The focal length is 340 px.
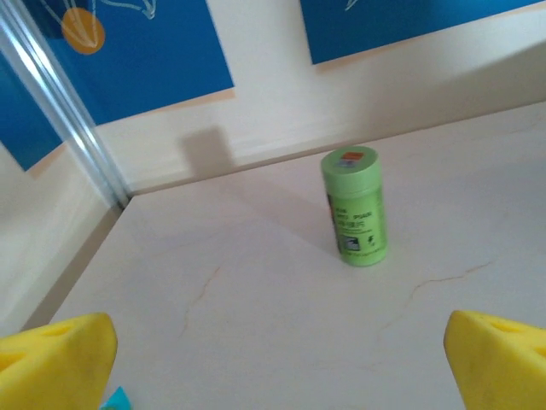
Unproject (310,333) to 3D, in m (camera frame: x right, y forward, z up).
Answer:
(0.032, 0.283, -0.109)

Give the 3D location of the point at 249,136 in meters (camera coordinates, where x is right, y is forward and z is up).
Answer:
(-0.041, 0.574, 0.117)

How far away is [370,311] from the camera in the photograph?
0.28 m

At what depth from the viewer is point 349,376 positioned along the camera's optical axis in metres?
0.24

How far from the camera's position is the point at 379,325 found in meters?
0.27

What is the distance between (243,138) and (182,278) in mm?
280

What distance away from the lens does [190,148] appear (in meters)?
0.59

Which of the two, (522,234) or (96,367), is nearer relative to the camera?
(96,367)

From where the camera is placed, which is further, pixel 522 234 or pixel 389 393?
pixel 522 234

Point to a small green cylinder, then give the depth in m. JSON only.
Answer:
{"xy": [354, 205], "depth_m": 0.285}

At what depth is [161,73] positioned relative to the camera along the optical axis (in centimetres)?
51.9

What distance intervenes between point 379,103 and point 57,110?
1.670 ft

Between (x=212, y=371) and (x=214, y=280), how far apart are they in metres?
0.11

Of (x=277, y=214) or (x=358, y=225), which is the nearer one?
(x=358, y=225)

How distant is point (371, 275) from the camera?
1.037 ft

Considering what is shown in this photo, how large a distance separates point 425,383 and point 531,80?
511 millimetres

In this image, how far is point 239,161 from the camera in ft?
1.98

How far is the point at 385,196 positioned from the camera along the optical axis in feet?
1.33
